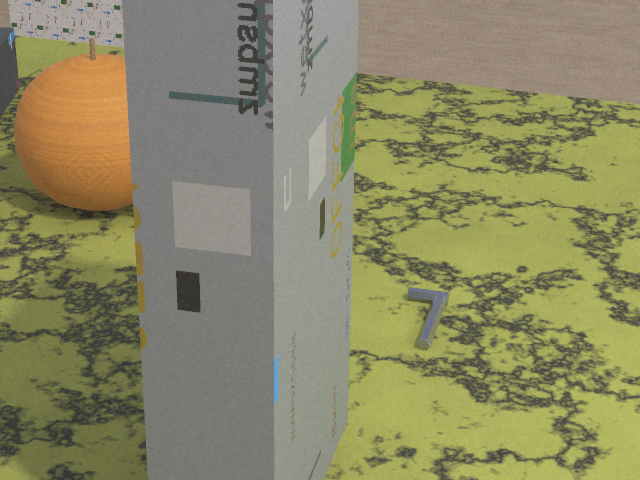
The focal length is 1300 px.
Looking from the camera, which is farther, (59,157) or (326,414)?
(59,157)

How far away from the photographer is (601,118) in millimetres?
755

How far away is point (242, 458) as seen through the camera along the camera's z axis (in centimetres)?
36.0

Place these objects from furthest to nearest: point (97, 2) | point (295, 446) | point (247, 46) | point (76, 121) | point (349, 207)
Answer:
point (97, 2) → point (76, 121) → point (349, 207) → point (295, 446) → point (247, 46)

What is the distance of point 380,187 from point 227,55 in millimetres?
354

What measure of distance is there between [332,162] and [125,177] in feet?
0.75

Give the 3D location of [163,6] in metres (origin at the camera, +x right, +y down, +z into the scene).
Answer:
(-0.037, -0.056, 0.309)

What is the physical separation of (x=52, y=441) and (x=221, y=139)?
0.585ft

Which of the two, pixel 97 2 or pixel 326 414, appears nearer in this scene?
pixel 326 414

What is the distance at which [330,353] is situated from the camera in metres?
0.42

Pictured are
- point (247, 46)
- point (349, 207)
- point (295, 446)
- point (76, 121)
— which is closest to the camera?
point (247, 46)

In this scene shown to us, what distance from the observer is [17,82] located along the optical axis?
780 mm

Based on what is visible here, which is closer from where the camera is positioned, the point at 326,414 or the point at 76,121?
the point at 326,414

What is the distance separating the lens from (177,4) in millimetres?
308

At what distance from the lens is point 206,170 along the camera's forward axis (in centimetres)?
32.5

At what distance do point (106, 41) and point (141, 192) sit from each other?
2.45 metres

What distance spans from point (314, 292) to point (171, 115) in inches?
3.41

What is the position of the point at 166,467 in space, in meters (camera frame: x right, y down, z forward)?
(-0.044, 0.065, 0.368)

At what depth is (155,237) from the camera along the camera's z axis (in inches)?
13.25

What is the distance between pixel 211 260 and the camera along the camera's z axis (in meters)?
0.34

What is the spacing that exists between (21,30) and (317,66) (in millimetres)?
2528

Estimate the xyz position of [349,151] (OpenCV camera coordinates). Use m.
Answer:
(0.009, -0.028, 0.413)

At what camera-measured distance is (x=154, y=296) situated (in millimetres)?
344
